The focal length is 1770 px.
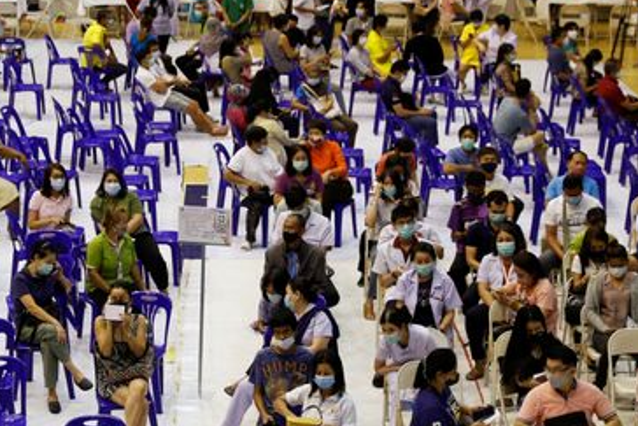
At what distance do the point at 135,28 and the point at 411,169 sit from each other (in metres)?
7.09

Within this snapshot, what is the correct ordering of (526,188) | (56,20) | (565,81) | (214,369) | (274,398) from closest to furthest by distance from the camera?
(274,398) < (214,369) < (526,188) < (565,81) < (56,20)

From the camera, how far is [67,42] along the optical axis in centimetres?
2780

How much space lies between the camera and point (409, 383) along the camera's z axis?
40.3 feet

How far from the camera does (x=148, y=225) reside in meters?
16.0

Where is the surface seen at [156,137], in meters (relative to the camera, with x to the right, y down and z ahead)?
(-1.79, -0.83, 19.50)

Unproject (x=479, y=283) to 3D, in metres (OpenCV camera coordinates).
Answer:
(1.23, 0.54, 13.81)

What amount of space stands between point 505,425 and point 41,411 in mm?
3416

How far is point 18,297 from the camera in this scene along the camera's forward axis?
13.2 m

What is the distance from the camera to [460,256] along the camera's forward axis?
1481 centimetres

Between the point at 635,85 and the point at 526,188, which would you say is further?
the point at 635,85

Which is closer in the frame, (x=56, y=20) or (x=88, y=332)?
(x=88, y=332)

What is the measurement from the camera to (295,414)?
11334mm

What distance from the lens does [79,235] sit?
15.2m

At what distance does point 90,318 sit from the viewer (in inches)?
587

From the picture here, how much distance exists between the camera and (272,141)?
17880 mm

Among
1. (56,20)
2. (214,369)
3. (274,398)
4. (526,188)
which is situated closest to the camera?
(274,398)

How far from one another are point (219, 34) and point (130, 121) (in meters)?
1.66

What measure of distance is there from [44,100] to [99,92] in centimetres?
210

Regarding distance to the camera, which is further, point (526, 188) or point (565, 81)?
point (565, 81)

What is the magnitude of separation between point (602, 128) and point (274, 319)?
975 cm

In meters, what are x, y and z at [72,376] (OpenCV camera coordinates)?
(-1.85, 1.23, 13.32)

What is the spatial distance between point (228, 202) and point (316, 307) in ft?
19.3
